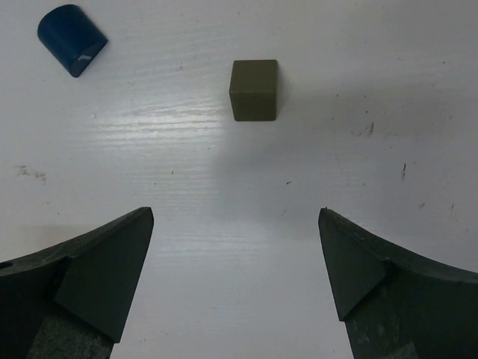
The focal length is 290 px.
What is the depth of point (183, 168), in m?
0.218
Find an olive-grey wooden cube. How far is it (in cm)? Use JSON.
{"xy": [253, 90], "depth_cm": 17.6}
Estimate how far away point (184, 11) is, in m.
0.187
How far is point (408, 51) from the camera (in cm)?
17.8
